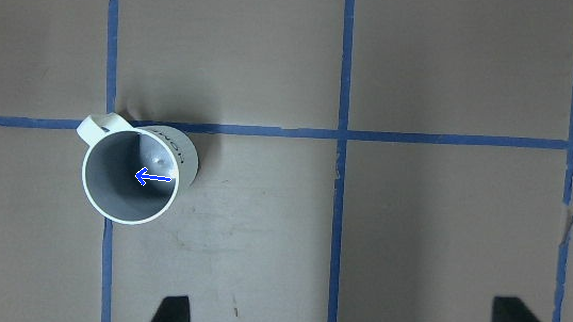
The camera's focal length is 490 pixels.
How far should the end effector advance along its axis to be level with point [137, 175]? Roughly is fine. around 36 centimetres
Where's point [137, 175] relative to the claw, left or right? left
